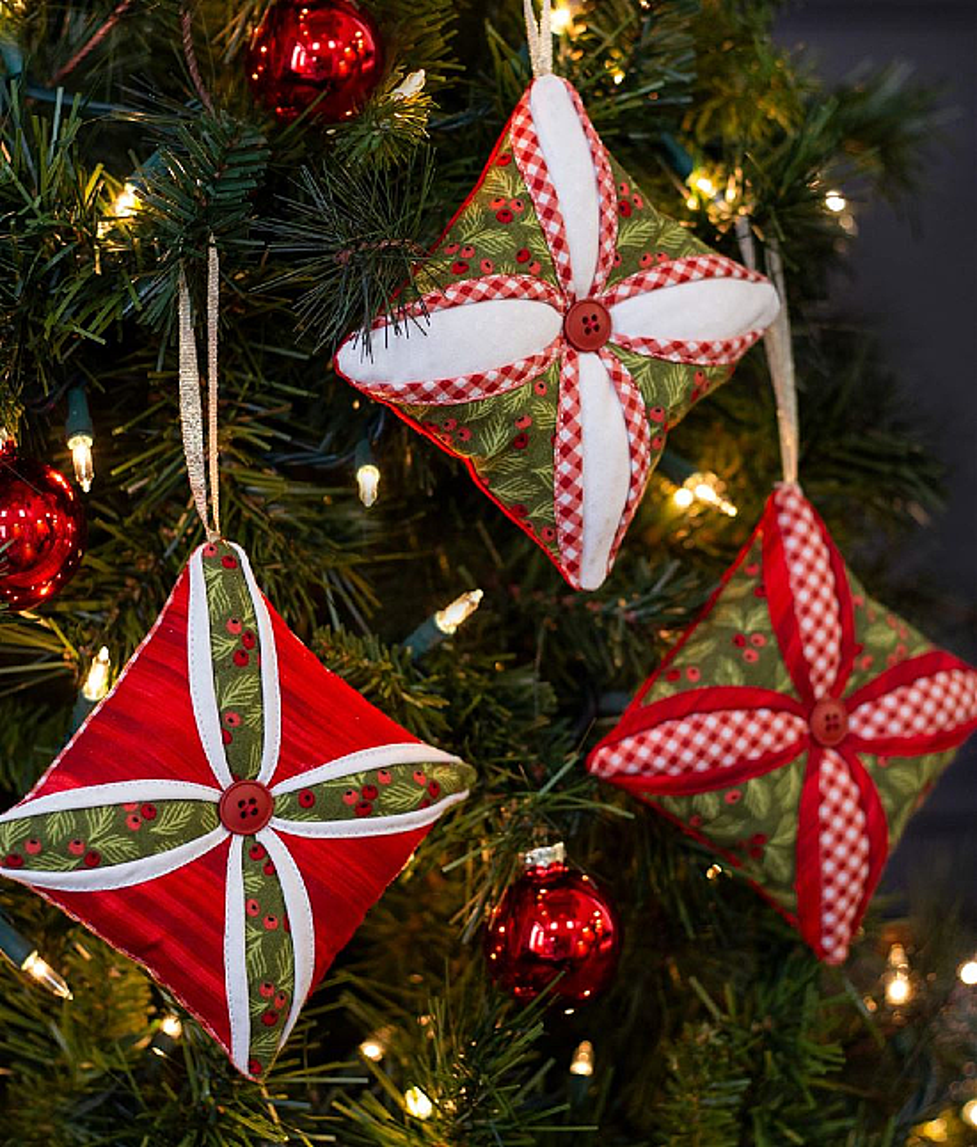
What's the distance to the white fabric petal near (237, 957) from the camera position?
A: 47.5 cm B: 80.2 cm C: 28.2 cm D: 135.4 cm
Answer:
A
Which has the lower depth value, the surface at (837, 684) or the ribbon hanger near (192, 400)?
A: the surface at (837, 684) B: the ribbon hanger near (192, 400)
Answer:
B
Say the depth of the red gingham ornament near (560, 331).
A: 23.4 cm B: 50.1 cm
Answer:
B
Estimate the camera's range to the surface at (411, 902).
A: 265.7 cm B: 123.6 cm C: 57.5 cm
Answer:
C
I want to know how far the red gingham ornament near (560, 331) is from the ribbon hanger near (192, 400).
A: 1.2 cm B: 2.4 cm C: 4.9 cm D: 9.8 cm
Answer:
D
